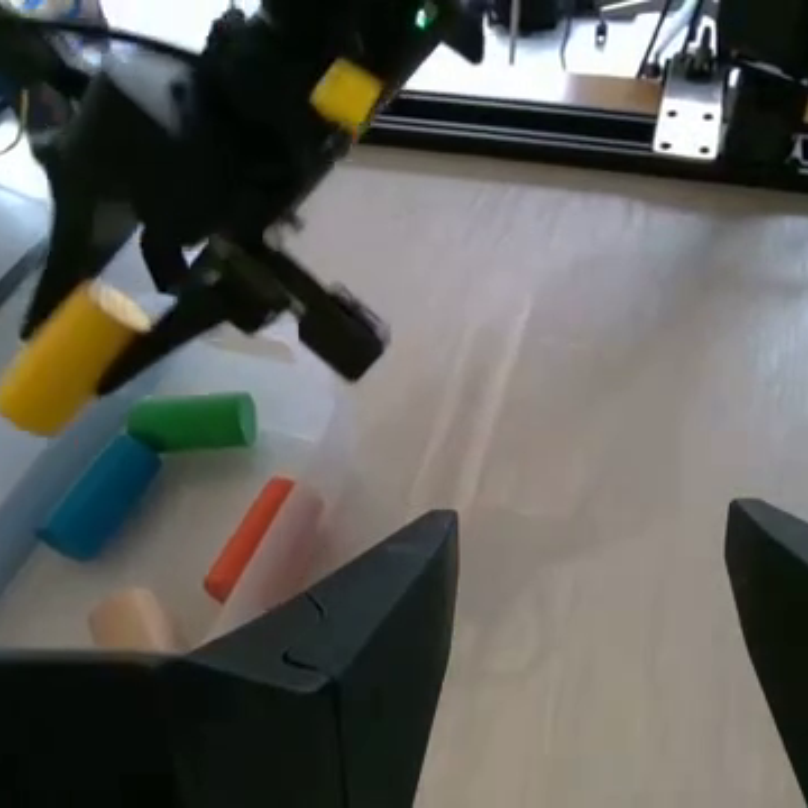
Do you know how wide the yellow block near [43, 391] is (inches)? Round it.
For the yellow block near [43, 391], the width is 1 inch.
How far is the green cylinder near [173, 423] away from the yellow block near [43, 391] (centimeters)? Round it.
In the real scene, the green cylinder near [173, 423] and the yellow block near [43, 391] are separated by 10 centimeters, point to point.
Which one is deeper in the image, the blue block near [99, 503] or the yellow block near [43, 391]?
Looking at the yellow block near [43, 391] and the blue block near [99, 503], the one further back is the blue block.
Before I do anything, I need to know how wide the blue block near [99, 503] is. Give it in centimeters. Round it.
The physical width of the blue block near [99, 503] comes out to 3 centimeters.
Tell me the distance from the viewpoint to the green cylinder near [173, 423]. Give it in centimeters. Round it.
The green cylinder near [173, 423] lies at roughly 38 centimeters from the camera.
